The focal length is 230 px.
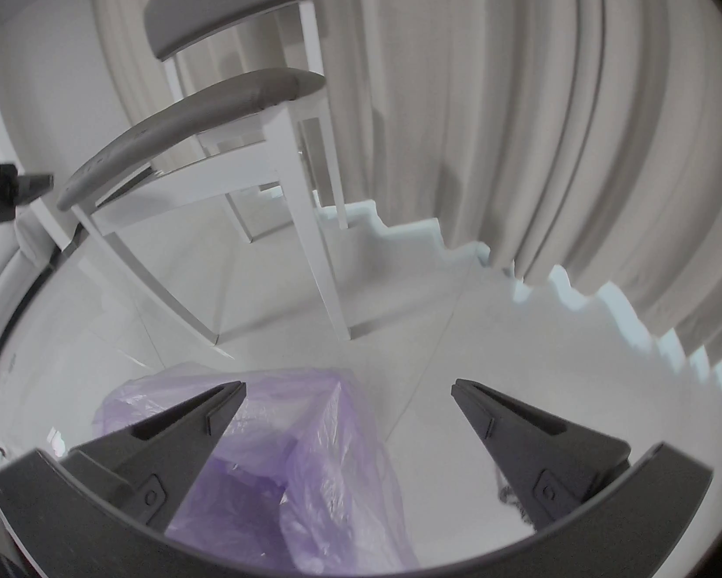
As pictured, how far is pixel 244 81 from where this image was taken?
11.7cm

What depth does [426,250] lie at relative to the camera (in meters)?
0.602

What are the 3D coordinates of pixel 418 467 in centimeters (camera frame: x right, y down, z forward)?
(9.7, 29.2, 31.3)

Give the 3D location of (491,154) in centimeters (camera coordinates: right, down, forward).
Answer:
(26.9, -26.5, 37.9)

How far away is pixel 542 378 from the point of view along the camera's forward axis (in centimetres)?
36.5

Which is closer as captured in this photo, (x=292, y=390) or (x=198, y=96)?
(x=198, y=96)

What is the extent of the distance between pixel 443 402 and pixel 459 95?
55.4 cm

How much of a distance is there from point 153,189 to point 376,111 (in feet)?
1.479

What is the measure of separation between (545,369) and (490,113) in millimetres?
496

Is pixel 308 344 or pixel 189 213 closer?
pixel 308 344

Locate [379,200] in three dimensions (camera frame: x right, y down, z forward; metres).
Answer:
(0.054, -0.246, 0.606)

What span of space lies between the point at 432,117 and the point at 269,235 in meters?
0.596

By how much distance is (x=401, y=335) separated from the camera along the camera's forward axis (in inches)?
18.16

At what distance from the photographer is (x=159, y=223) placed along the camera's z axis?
36.81 inches

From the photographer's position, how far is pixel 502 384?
0.375 meters

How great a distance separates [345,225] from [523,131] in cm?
52.1

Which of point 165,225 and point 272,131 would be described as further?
point 165,225

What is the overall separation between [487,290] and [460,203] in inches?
8.37

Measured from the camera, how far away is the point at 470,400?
8.5cm

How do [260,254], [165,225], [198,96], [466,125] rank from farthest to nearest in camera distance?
[165,225], [260,254], [466,125], [198,96]

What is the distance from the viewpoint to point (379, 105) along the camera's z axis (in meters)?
0.390

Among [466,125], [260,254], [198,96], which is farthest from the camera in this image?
[260,254]

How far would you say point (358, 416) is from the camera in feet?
1.225
